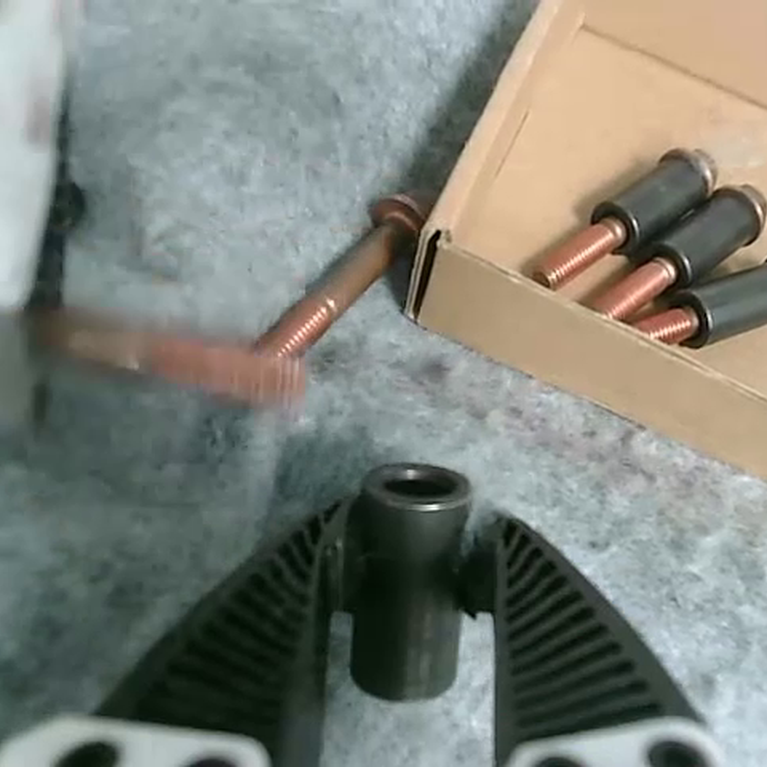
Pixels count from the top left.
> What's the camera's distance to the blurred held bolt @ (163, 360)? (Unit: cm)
17.5 centimeters or so.
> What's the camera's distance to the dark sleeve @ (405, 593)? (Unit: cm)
11.2 centimeters or so.
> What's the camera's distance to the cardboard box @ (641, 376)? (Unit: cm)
18.4 centimeters or so.
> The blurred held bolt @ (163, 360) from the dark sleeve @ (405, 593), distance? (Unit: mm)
They're about 97 millimeters apart.
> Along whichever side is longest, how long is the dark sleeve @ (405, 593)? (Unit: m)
Best guess, 0.038 meters.
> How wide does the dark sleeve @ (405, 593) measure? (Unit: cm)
It's about 1.9 centimeters across.
